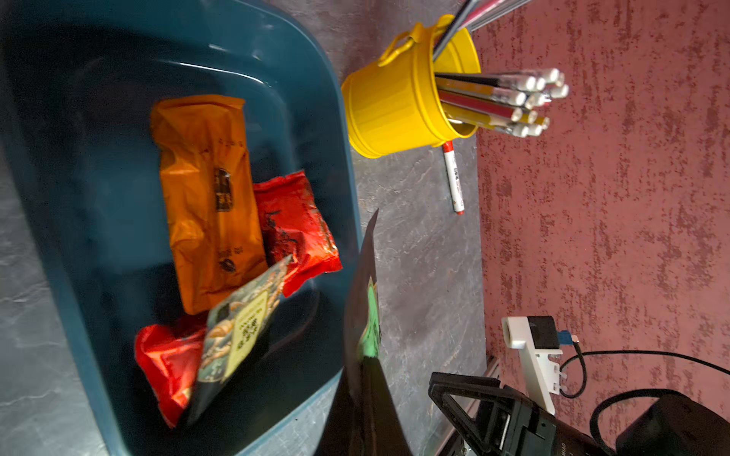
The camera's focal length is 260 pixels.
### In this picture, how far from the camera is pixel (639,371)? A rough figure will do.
46cm

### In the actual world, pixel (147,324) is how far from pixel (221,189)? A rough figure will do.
10cm

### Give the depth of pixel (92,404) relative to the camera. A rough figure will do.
11cm

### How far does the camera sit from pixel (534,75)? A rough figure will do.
15cm

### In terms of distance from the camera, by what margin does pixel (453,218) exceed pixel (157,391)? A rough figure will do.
32cm

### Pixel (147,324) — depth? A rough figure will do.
17cm

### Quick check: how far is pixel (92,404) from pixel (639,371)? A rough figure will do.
72cm

